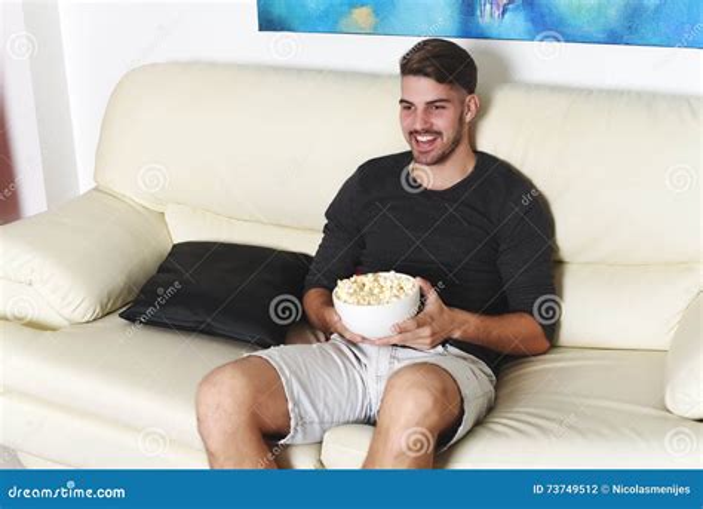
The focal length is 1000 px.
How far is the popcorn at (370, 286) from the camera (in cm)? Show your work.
Opposite edges: (332, 294), (418, 285)
True size ≈ 17.5 cm
Apparent size = √((418 - 332)² + (294 - 285)²) = 86 px
Depth = focal length · true size / apparent size = 1000 · 17.5 / 86 = 203.5 cm
